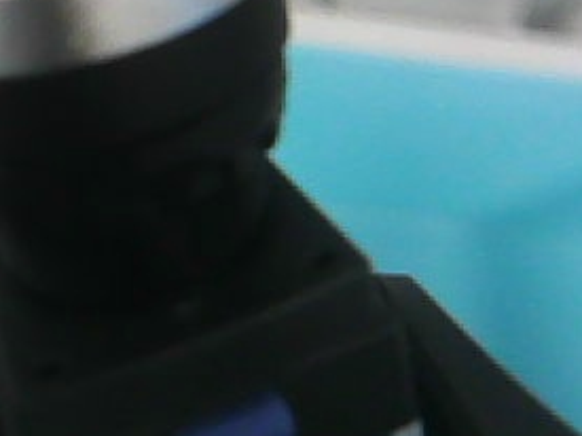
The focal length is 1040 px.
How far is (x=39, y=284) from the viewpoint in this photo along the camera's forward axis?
0.091 metres

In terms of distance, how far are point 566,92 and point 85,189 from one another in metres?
0.331

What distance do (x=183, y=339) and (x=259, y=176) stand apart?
0.018m

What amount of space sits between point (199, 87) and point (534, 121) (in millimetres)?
338

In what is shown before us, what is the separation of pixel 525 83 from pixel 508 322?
0.364ft

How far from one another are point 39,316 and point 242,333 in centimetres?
1.8

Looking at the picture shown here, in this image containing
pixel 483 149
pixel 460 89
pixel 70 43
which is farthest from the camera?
pixel 483 149

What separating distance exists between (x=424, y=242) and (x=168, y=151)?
385 millimetres

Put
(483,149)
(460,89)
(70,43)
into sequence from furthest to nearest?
1. (483,149)
2. (460,89)
3. (70,43)

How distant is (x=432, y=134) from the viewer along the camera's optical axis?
0.413 meters

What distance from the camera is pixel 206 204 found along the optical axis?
0.089 m

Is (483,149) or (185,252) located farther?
(483,149)

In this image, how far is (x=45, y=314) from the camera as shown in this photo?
9.1 centimetres

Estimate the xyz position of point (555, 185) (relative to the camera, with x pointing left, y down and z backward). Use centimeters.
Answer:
(-10.7, -1.4, -43.8)

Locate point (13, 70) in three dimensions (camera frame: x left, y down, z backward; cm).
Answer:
(2.1, -1.1, -7.5)

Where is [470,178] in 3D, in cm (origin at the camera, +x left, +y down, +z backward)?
(-7.3, -1.7, -43.7)

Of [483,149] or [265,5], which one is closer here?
[265,5]

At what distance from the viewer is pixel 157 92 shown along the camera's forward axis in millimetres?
79

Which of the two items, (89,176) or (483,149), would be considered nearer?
(89,176)

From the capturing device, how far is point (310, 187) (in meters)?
0.449

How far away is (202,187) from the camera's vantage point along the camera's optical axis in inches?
3.44

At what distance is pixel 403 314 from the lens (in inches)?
4.24

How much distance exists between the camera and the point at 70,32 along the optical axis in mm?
74
